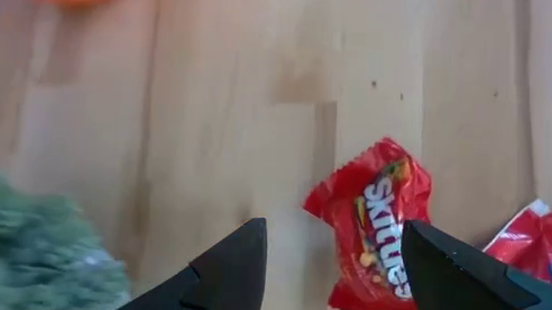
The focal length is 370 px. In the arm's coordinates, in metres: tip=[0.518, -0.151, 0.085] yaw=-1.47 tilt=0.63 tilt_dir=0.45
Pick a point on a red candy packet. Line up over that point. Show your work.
Red candy packet: at (377, 242)
Going straight down, the gripper lands at: (363, 246)
Gap right in the picture ≈ 0.006 m
Gap up in the picture ≈ 0.001 m
Picture right, in the arm's axes = (cos(yaw), sin(yaw)) = (cos(-1.47), sin(-1.47)) = (0.101, -0.995)
Picture up, in the arm's axes = (-sin(yaw), cos(yaw)) = (0.995, 0.101)
Move = gap right × picture right + gap up × picture up = 0.006 × (0.101, -0.995) + 0.001 × (0.995, 0.101) = (0.002, -0.006) m
Goal = tip + move = (0.518, -0.151) + (0.002, -0.006) = (0.520, -0.157) m
Distance to move = √(0.002² + (-0.006)²) = 0.006 m
Lined up to begin with (within 0.02 m)? 0.006 < 0.02, so yes
